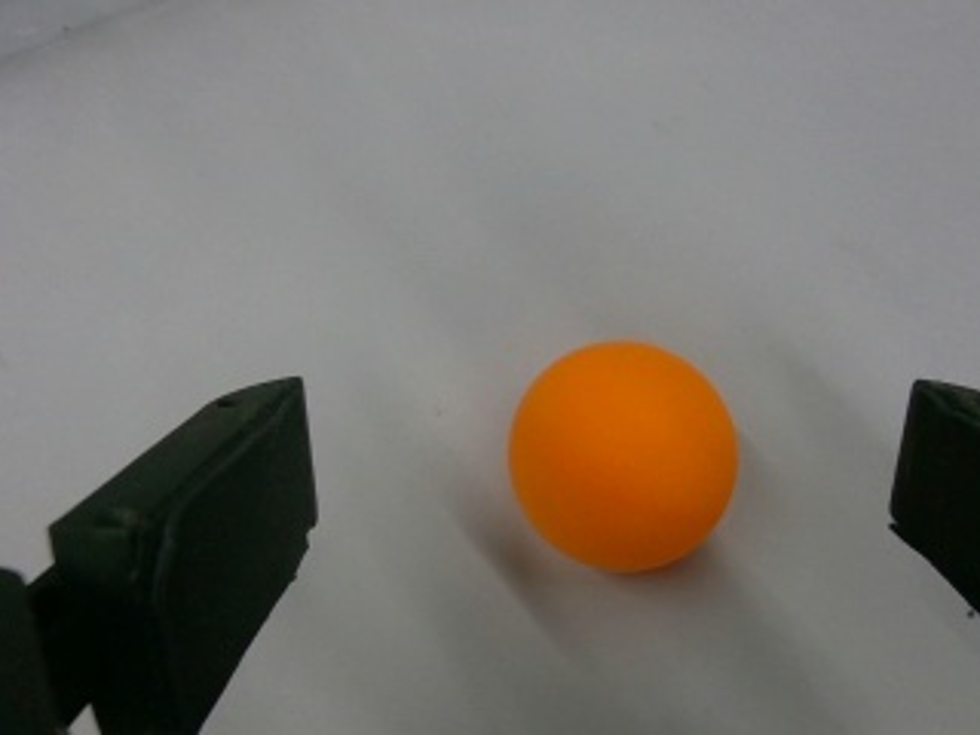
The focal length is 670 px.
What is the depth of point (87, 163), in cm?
15.9
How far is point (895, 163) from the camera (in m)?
0.175
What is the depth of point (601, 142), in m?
0.172
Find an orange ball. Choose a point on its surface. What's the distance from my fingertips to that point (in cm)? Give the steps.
Where the fingertips would meet: pixel (599, 405), depth ≈ 11.2 cm
Orange ball: pixel (626, 454), depth ≈ 10.2 cm
Ahead = object depth - fingertip depth = 10.2 - 11.2 = -1.0 cm
Right of the fingertips ≈ 0.3 cm
Down from the fingertips ≈ 0.7 cm
Distance = sqrt(ahead^2 + right^2 + down^2) = sqrt((-1.0)^2 + 0.3^2 + 0.7^2) = 1.3 cm
